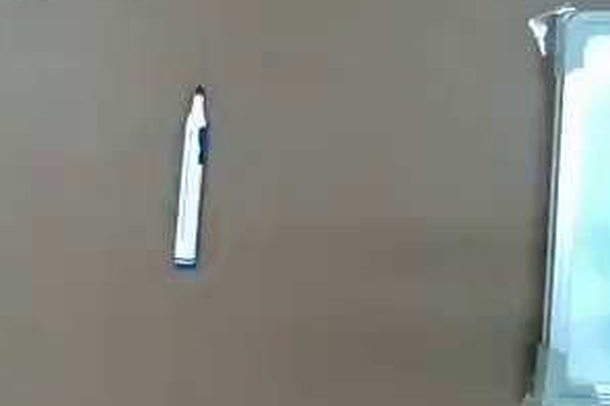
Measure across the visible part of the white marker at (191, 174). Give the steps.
True size ≈ 13.6 cm
Endpoints: (184, 267), (199, 86)
Apparent size = √((199 - 184)² + (267 - 86)²) = 182 px
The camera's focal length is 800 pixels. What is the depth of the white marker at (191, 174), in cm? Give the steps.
Depth = focal length × true size / apparent size = 800 × 13.6 / 182 = 59.8 cm
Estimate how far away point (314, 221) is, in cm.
60.8
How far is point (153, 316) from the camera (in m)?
0.62
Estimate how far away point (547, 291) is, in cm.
60.0
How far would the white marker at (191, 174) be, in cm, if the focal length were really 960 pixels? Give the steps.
Depth = focal length × true size / apparent size = 960 × 13.6 / 182 = 71.7 cm
